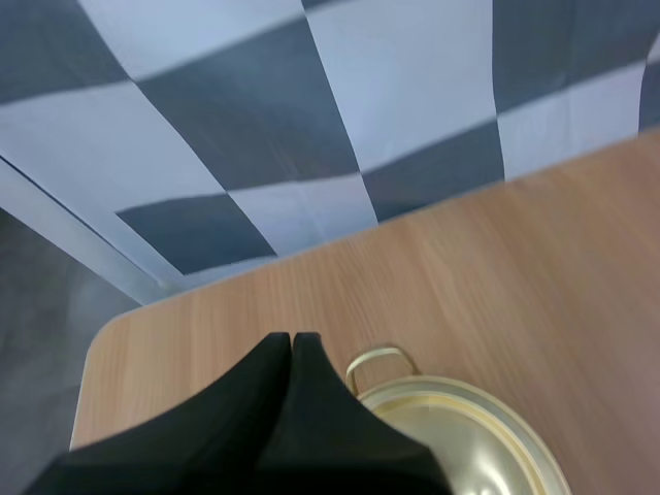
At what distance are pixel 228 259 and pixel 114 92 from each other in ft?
0.92

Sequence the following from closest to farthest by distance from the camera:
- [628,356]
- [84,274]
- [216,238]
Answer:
[628,356]
[216,238]
[84,274]

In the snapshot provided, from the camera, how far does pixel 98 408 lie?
44.5 cm

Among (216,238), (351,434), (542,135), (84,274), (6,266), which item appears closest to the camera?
(351,434)

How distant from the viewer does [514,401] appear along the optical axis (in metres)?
0.34

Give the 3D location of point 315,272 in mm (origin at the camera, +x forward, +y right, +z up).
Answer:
(468, -26, -30)

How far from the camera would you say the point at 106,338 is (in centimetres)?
49.9

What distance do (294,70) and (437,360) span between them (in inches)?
11.70

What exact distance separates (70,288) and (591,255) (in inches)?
73.38

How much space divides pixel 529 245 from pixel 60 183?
51.8 centimetres

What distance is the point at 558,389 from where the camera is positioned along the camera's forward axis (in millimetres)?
331

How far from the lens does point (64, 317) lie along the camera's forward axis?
1567 mm

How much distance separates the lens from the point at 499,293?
1.288 feet

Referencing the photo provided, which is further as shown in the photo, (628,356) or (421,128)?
(421,128)

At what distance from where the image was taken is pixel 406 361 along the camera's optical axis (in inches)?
14.95

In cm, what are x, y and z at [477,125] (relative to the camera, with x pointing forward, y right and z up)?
(42.5, 15.0, 12.9)

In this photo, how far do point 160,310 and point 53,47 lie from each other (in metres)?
0.30

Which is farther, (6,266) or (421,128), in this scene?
(6,266)

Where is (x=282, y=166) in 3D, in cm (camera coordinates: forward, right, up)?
(43.0, -5.9, 8.6)

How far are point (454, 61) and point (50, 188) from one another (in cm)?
46.0

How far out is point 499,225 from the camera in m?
0.44

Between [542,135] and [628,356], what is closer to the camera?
[628,356]

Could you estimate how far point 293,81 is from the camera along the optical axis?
1.208 feet
